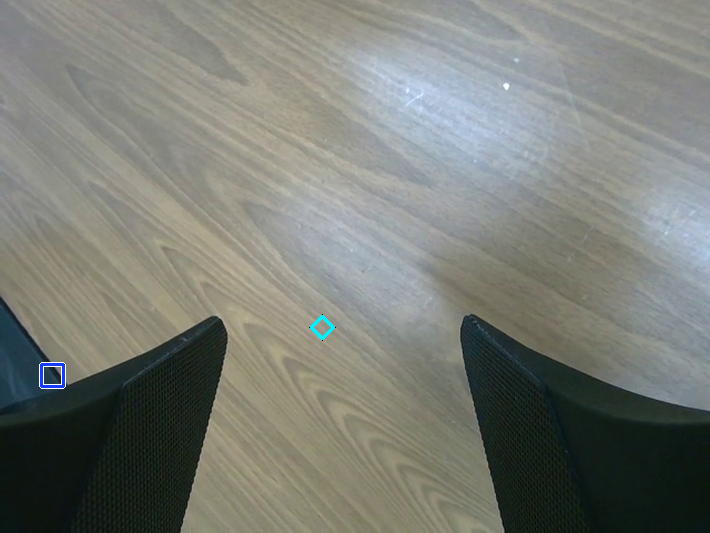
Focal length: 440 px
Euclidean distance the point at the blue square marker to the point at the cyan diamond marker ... 12.3 inches
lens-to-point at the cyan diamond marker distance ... 9.9 inches
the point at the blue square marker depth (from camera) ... 15.8 inches
